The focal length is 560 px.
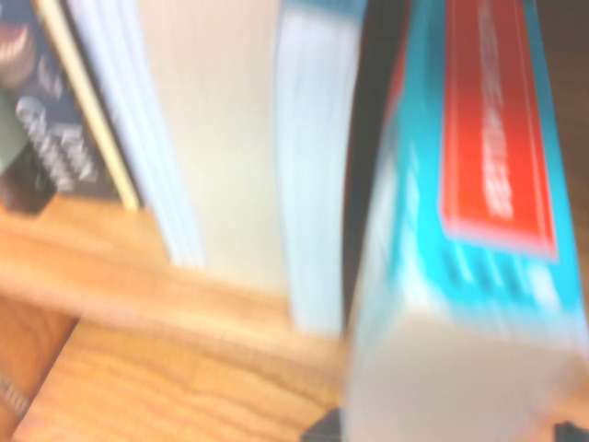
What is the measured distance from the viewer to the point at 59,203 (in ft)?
0.738

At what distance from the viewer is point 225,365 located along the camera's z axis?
0.535 meters

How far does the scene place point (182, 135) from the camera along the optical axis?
163 millimetres

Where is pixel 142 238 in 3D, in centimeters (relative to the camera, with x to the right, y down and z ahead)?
(-6.0, 0.9, 21.8)

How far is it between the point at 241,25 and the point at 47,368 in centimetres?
48.1

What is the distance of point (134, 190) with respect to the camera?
0.220 metres

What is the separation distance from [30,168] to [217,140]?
0.094 metres

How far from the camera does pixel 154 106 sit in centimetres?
15.9

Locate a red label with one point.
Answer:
(460, 231)

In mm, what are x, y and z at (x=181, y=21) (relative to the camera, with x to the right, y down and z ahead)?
(-28, -47, 136)

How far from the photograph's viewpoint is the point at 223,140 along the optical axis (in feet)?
0.521

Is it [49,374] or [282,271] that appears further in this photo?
[49,374]

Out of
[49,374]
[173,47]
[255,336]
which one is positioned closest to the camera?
[173,47]

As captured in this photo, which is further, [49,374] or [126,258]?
[49,374]

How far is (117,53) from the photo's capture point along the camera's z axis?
150 millimetres

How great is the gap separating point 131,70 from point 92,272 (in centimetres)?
8.7

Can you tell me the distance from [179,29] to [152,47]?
1.1cm

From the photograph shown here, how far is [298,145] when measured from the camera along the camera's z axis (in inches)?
5.37
